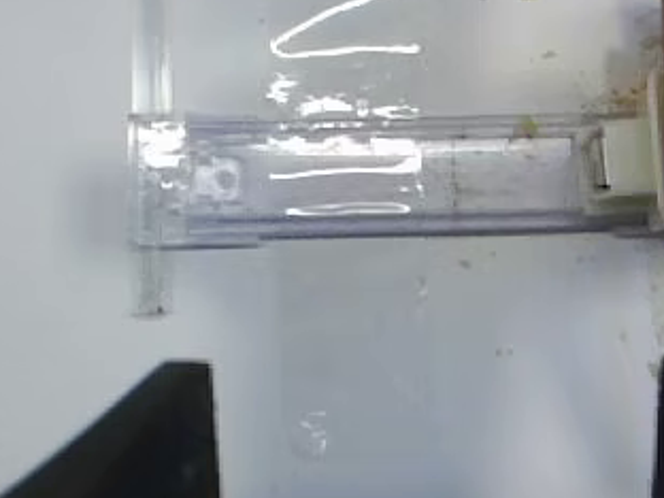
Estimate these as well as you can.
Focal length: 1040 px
Measure the straight-line distance from the surface at column 1, row 407 to the surface at column 375, row 9. Round it. 16 centimetres
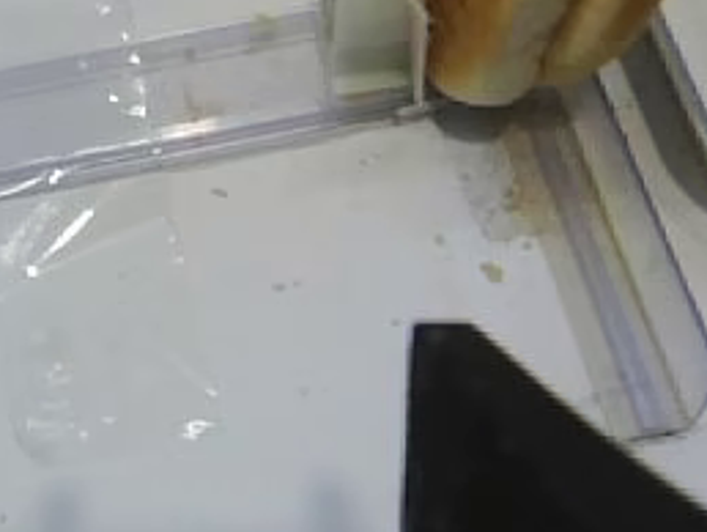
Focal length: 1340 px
Measure the straight-line distance from the surface at column 563, row 26 to the surface at column 78, row 264. Round it. 12 centimetres
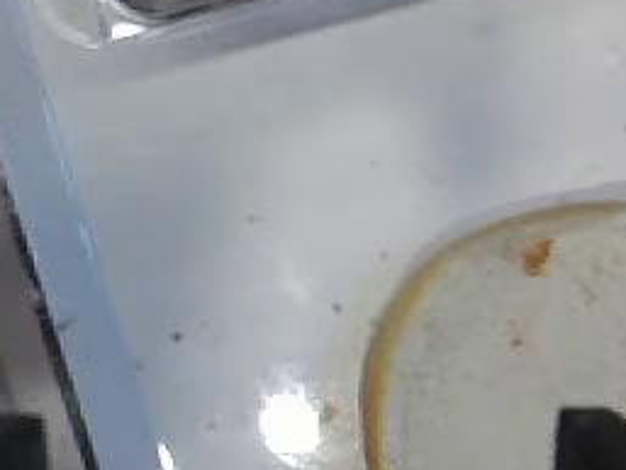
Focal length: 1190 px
Measure the straight-line distance from the surface at column 45, row 176 to the surface at column 597, row 135. Round it. 12 centimetres
